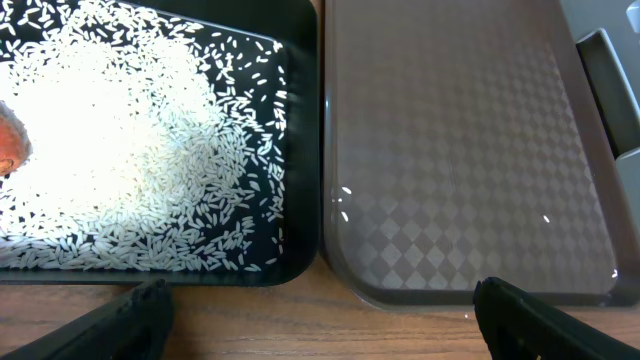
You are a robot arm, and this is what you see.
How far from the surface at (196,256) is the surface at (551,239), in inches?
11.0 in
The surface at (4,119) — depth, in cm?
15.8 cm
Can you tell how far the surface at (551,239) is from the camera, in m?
0.272 m
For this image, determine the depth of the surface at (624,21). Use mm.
350 mm
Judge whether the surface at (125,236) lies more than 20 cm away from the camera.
no
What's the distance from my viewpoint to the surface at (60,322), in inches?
5.9 in
